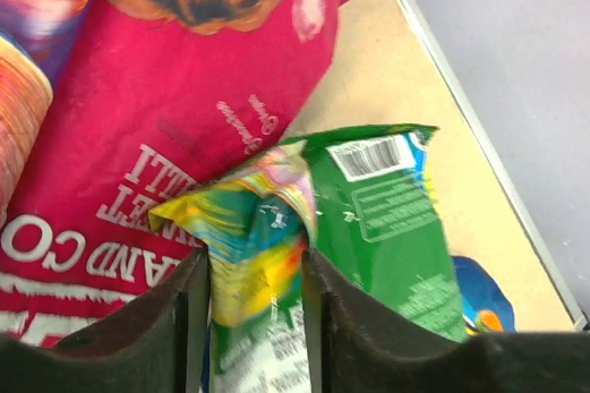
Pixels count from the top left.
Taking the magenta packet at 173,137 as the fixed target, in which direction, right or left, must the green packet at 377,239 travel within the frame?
Left.
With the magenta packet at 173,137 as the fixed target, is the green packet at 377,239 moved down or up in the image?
Up.
